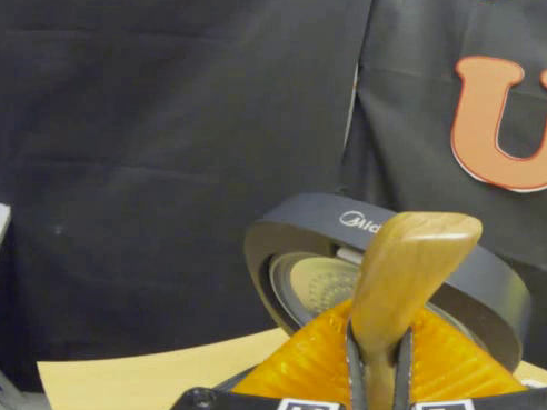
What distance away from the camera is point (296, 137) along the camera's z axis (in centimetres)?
87.3

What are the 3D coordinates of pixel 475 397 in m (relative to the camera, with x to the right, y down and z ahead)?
(0.048, 0.062, 0.072)

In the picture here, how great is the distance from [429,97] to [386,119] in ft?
0.43

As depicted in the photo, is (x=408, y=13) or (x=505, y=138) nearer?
(x=505, y=138)

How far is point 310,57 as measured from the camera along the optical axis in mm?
814

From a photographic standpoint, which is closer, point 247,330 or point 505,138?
point 505,138

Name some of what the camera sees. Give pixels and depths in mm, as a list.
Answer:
- wooden spoon (399, 290): 99 mm

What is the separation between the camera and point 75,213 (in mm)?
876

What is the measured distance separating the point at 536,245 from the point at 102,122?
1068 millimetres

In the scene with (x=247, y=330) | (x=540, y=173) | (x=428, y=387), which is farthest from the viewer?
(x=247, y=330)

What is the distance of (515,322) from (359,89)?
876mm

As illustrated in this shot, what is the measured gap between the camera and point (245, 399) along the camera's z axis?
0.08 metres

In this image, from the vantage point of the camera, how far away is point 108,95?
830 millimetres

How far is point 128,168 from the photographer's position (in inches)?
36.81

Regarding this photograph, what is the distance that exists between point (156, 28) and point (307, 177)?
2.046 feet

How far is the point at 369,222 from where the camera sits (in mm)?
184

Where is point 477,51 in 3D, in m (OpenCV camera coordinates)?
(0.446, -0.394, 0.642)

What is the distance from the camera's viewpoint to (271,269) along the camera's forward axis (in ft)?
0.89
